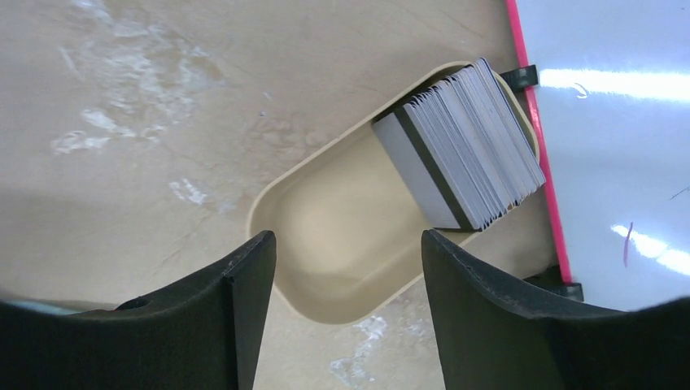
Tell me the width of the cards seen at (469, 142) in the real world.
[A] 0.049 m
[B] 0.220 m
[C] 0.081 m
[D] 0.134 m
C
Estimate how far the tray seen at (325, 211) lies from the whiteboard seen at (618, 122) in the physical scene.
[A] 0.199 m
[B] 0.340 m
A
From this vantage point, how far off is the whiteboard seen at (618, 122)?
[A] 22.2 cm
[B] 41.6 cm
A
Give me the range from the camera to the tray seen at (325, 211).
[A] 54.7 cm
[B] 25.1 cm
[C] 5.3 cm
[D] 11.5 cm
B
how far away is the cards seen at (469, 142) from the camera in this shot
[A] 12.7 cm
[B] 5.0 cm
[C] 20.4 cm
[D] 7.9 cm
C
